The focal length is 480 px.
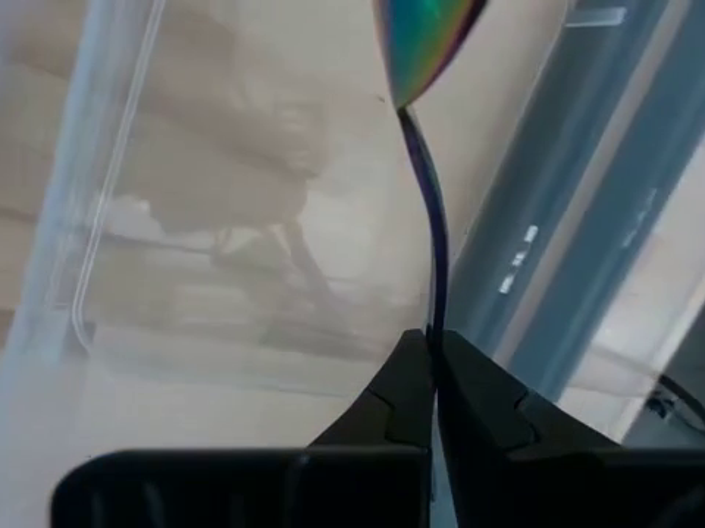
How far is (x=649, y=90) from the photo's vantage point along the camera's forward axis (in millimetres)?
181

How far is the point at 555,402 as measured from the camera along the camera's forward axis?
0.21 meters

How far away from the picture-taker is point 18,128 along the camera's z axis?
0.386ft

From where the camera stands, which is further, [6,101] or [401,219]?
[401,219]

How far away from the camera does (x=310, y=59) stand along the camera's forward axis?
133 millimetres

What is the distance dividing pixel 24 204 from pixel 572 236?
0.629 ft

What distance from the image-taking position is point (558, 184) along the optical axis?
0.17 metres

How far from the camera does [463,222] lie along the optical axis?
177mm

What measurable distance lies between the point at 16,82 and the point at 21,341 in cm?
6.7

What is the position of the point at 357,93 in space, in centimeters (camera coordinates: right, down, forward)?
(0.2, -5.1, 14.2)

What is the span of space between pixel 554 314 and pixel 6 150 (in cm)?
20.0

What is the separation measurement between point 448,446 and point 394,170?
0.10 meters

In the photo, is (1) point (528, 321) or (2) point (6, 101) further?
(1) point (528, 321)

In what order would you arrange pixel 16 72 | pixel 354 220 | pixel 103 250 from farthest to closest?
pixel 354 220
pixel 103 250
pixel 16 72

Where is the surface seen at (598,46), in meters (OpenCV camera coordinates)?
(0.086, -0.076, 0.158)

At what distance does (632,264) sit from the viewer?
0.20 meters

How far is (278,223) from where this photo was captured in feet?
0.49
